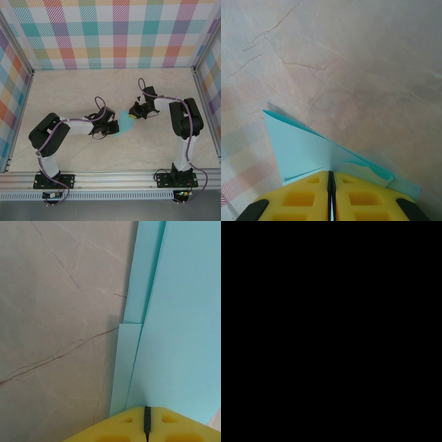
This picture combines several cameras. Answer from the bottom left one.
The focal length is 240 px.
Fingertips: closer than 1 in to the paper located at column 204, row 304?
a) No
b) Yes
a) No

